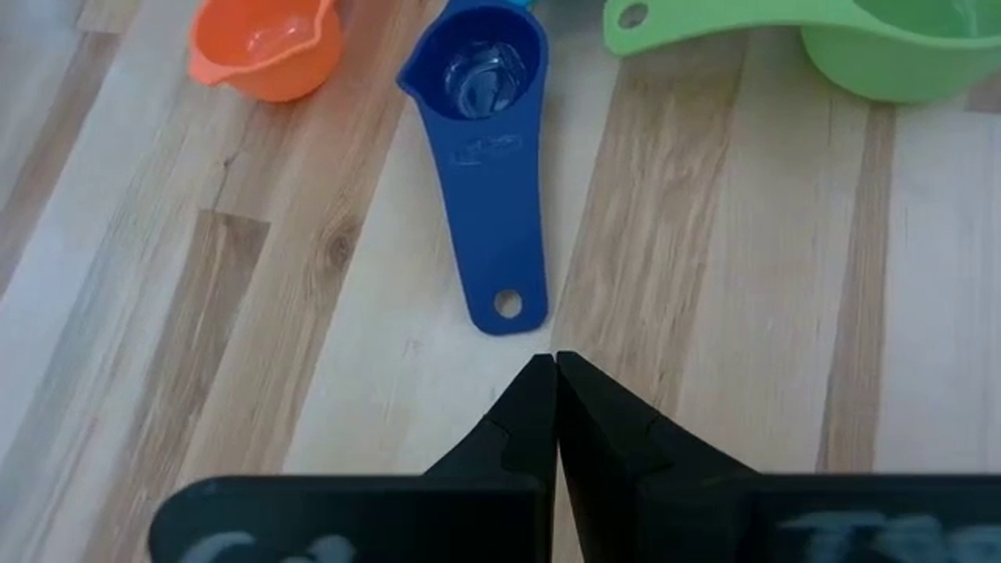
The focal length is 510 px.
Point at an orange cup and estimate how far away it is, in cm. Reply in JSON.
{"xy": [266, 41], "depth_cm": 22.9}
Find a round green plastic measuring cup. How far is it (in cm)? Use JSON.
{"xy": [901, 49], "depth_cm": 14.7}
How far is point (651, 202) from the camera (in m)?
0.19
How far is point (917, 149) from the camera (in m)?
0.17
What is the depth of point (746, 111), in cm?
18.6
